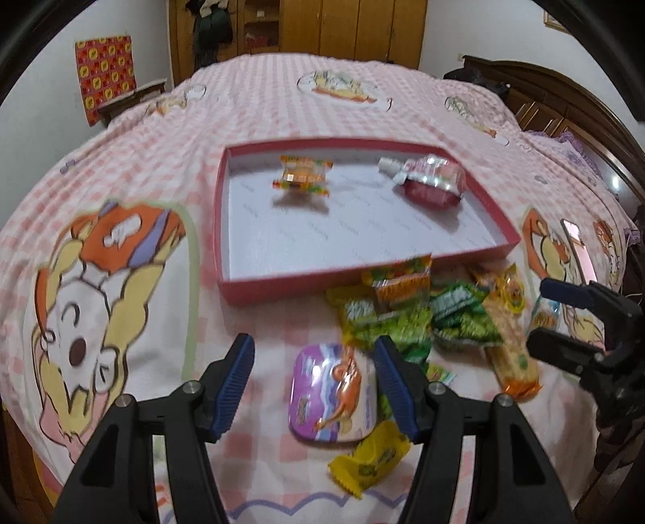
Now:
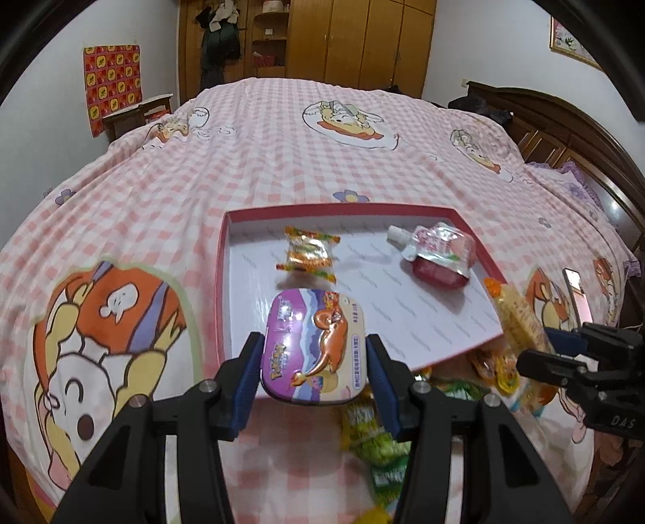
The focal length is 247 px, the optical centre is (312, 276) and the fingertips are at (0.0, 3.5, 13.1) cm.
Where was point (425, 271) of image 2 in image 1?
[416, 194]
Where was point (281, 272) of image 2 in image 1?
[277, 190]
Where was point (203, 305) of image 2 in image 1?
[203, 220]
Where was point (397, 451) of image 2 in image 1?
[407, 339]
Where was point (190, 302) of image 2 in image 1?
[191, 216]
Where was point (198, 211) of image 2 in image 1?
[200, 152]
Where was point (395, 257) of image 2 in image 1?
[387, 184]
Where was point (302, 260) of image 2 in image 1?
[297, 178]
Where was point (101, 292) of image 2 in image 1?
[105, 224]
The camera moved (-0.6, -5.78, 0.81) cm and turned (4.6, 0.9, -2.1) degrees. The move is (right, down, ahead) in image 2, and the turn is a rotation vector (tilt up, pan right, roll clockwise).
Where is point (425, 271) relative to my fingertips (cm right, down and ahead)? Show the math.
In image 1: (416, 194)
Lens distortion: too large to triangulate
Depth ≈ 22.9 cm
Right of the camera ≈ 11.3 cm
Down from the camera ≈ -0.4 cm
From the fingertips = (right, down, depth) - fingertips = (11.3, -0.4, 22.9) - (0.0, 3.5, 13.1) = (11.3, -3.9, 9.8) cm
Between the fingers? no
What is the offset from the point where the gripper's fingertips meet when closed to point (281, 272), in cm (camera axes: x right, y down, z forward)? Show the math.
In image 1: (277, 190)
Lens distortion: small
With the camera's turn undone = (277, 190) rotated by (-4.6, -0.9, 2.1) degrees = (277, 210)
Shift in y = 210 - 272 = -62 px
Pixels from centre = 210 - 276 = -66 px
Depth = (focal length * move down - pixels from centre * move ahead) / shift = (247 * (-5.78) - (-66) * 0.81) / (-62) = (-1427.66 - (-53.46)) / (-62) = -1374.2 / (-62) = 22.2 cm
Right of the camera = (x - centre x) * depth / focal length = (281 - 312) * 22.2 / 247 = -2.8 cm
Down from the camera = (y - centre y) * depth / focal length = (272 - 276) * 22.2 / 247 = -0.4 cm
From the fingertips = (right, down, depth) - fingertips = (-2.8, -0.4, 22.2) - (0.0, 3.5, 13.1) = (-2.8, -3.9, 9.1) cm
Between the fingers? no
